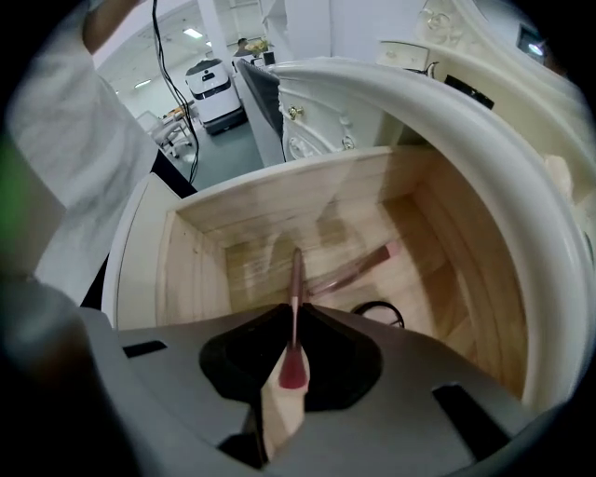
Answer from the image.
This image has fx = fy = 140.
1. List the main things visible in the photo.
Open drawer, slim pinkish sticks, black loop, gripper, white furniture, person, cables, white machine
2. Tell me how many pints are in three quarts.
There are six pints in three quarts.
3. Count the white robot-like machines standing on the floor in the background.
There is one white robot-like machine in the background.
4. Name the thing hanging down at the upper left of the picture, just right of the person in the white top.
Black cables
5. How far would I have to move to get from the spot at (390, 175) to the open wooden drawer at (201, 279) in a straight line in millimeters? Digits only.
184
